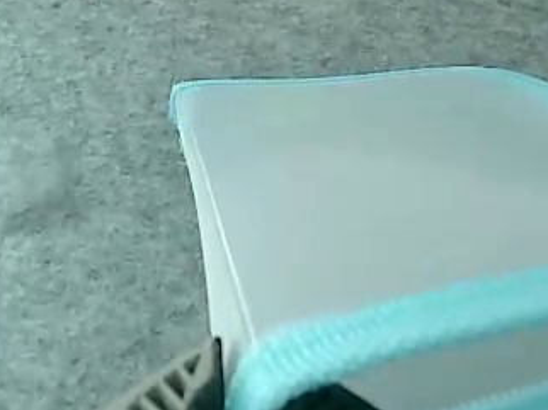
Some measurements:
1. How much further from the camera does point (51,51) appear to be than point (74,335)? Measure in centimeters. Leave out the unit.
7.7
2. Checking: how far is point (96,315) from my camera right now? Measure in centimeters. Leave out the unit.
24.3
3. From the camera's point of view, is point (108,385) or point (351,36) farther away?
point (351,36)
